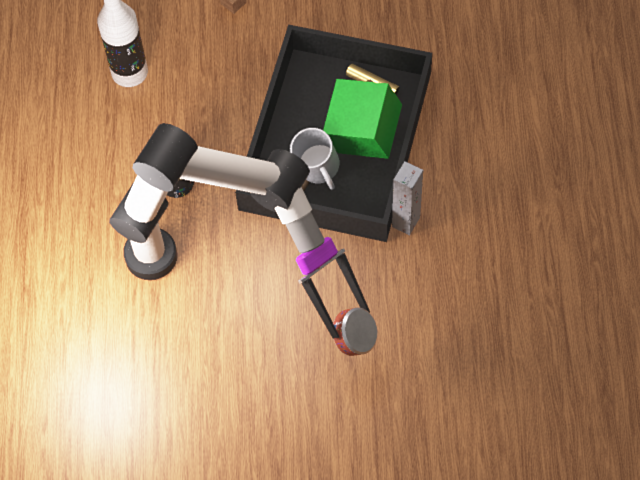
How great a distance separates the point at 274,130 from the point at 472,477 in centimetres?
81.6

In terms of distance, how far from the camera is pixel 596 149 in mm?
3073

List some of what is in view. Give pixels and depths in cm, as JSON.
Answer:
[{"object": "mug", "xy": [316, 155], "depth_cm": 303.3}]

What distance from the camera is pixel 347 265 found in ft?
9.132

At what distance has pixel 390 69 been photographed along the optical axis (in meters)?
3.167

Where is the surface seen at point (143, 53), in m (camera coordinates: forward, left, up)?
(3.120, 0.357, 0.377)

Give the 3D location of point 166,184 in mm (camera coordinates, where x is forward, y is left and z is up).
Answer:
(2539, 253, 91)

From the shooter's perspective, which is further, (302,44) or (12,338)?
(302,44)

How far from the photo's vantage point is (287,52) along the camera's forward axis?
3.136 m

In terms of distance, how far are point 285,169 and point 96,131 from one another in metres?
0.590

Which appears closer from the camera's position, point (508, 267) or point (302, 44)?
point (508, 267)

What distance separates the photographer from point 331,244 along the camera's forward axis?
2763 millimetres

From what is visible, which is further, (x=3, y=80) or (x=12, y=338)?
(x=3, y=80)

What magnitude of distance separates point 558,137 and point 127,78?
2.886ft

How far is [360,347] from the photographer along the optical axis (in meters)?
2.764

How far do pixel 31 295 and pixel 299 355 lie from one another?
1.744 ft

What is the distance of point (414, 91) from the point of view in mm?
3142

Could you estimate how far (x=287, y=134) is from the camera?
3103 millimetres
